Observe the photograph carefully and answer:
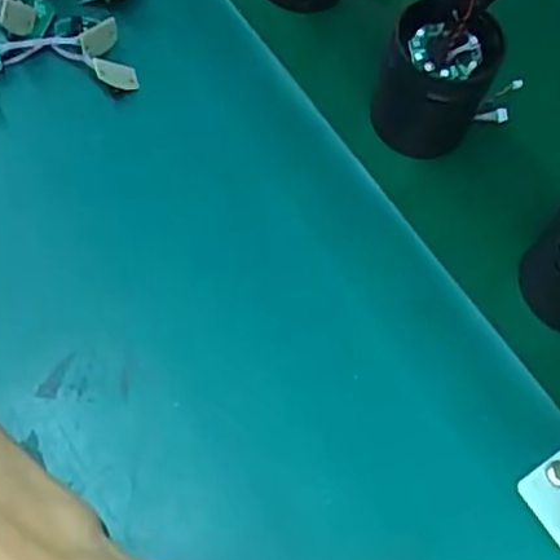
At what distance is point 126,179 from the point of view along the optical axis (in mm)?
395

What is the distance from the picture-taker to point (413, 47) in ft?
1.239

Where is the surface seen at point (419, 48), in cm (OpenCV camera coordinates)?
(7.0, -11.6, 38.0)

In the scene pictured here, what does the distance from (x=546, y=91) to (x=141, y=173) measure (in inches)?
9.19

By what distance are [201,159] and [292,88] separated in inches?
2.61

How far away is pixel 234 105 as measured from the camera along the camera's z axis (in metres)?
0.412

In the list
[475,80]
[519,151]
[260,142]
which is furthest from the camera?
[519,151]

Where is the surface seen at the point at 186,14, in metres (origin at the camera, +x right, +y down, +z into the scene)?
(-0.053, -0.152, 0.431)

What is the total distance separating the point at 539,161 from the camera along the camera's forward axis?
1.506ft

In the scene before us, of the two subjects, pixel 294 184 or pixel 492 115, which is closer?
pixel 294 184

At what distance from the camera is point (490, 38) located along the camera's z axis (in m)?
0.374

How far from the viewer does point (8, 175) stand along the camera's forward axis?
38.7cm

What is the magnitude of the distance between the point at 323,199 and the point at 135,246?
0.100 m

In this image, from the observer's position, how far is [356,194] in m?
0.392

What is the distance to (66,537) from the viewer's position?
28.3 centimetres

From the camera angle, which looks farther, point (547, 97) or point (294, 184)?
point (547, 97)

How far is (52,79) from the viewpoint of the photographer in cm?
40.3

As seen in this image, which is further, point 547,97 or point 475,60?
point 547,97

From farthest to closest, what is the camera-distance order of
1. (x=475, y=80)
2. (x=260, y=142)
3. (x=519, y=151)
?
1. (x=519, y=151)
2. (x=260, y=142)
3. (x=475, y=80)

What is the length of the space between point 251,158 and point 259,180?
1.3 centimetres

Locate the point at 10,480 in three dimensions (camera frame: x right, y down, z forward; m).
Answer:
(-0.102, 0.076, 0.288)

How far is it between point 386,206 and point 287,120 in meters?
0.070

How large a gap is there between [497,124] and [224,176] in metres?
0.163
